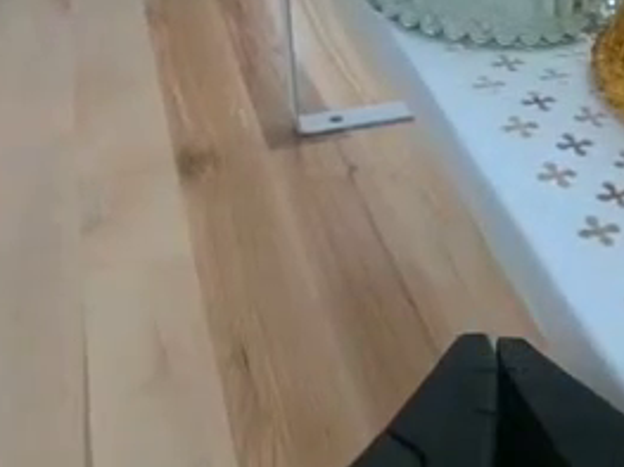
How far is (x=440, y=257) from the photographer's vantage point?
0.32 m

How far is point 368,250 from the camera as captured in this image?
32.4cm

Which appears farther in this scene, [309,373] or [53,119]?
[53,119]

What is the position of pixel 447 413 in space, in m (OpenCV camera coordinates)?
(0.014, 0.018, 0.077)

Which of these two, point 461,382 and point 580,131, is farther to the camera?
point 580,131

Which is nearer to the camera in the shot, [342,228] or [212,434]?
[212,434]

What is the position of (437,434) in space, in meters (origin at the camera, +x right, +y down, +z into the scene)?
(0.012, 0.019, 0.073)

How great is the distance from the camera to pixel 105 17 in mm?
488

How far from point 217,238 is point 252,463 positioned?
0.11 metres

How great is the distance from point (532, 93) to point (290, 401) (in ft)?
0.50

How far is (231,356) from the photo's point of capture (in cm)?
28.6

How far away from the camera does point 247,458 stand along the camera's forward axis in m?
0.25

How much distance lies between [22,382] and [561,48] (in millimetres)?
214

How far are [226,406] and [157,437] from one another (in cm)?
2.4

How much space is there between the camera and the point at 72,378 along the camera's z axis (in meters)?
0.28

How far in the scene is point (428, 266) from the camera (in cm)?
31.4

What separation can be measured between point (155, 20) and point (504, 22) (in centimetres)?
35.2

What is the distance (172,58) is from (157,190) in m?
0.12

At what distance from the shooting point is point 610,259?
4.64 inches

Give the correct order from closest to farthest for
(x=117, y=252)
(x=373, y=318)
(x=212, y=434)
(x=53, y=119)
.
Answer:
(x=212, y=434) → (x=373, y=318) → (x=117, y=252) → (x=53, y=119)

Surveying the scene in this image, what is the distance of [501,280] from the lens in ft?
1.00

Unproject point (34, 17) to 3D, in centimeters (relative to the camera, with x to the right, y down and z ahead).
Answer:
(-16.3, -12.9, 49.1)

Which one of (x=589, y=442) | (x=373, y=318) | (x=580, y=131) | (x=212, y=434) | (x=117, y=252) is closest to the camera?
(x=589, y=442)
